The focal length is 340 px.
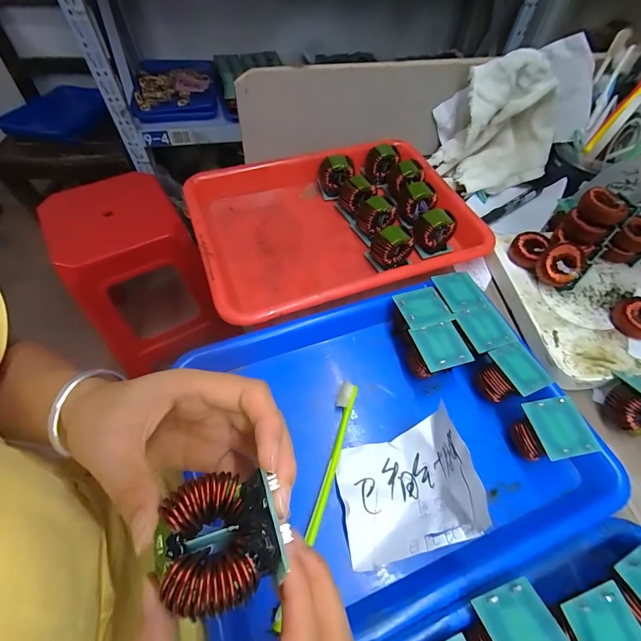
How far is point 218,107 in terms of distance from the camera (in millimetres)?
1102

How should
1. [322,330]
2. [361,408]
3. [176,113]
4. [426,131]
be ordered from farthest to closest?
[176,113] → [426,131] → [322,330] → [361,408]

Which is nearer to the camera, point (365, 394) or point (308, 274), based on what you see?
point (365, 394)

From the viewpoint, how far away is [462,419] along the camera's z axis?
0.32 metres

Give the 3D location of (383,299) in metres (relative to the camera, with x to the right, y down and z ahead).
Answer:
(0.068, -0.022, 0.364)

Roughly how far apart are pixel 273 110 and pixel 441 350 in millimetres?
417

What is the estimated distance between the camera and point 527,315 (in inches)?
14.41

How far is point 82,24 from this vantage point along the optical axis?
84.5cm

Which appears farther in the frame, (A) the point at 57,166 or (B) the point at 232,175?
(A) the point at 57,166

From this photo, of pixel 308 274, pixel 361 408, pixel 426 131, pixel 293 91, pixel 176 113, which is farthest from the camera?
pixel 176 113

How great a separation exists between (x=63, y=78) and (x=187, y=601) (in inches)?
68.66

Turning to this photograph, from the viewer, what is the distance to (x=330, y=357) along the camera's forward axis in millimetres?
349

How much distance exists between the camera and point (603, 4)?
1.03 meters

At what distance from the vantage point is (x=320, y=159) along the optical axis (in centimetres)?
49.6

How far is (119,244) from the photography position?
0.79 m

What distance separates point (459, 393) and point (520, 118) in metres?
0.43

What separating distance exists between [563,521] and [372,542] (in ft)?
0.48

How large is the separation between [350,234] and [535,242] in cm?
22.3

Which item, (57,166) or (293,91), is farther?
(57,166)

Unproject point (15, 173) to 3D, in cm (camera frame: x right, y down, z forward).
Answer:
(-100.8, -48.3, 113.9)

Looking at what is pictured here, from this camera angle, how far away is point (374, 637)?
20.7 cm

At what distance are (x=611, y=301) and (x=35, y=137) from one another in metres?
1.57

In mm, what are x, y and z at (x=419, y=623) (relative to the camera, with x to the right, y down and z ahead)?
(64, 197, 210)
